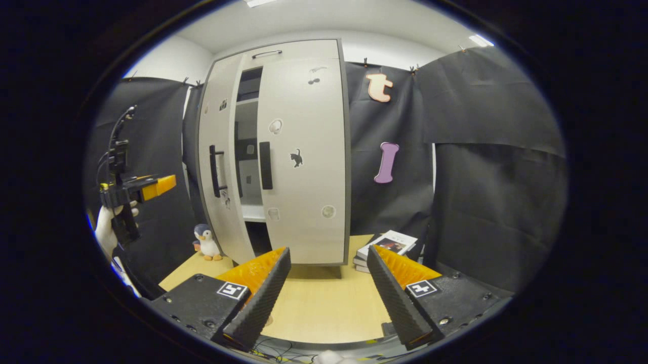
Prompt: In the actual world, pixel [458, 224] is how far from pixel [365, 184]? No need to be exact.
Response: 675 millimetres

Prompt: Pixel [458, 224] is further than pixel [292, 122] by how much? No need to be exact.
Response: 231 millimetres

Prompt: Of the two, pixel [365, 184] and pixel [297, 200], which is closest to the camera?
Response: Pixel [297, 200]

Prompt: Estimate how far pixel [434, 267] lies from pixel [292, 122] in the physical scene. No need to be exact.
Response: 1261 millimetres

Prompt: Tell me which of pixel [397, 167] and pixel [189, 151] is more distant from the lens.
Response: Pixel [397, 167]

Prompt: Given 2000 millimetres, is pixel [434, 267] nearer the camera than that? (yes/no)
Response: Yes

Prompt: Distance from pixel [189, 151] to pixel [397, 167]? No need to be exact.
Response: 1365 millimetres

